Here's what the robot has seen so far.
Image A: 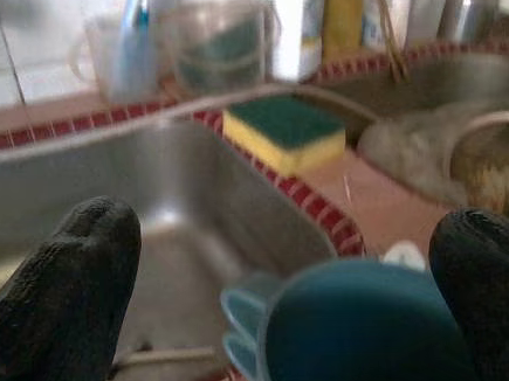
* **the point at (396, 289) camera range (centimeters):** 17
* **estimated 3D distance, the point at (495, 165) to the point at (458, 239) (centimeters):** 64
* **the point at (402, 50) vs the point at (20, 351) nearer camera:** point at (20, 351)
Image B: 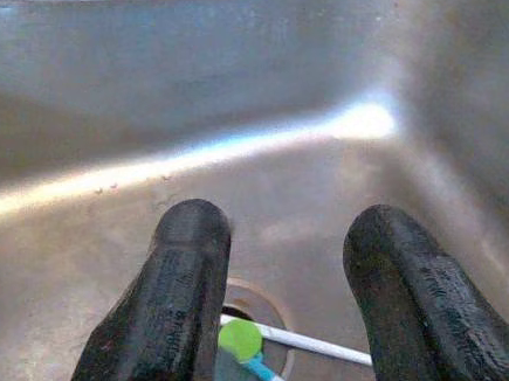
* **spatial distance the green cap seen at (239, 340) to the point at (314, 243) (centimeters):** 8
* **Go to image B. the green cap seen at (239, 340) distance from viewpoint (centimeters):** 28
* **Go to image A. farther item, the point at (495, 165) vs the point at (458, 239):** point at (495, 165)
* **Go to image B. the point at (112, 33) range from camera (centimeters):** 26
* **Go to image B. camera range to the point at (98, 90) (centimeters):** 29
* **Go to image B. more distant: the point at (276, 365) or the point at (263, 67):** point at (263, 67)
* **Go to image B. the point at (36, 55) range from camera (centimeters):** 26
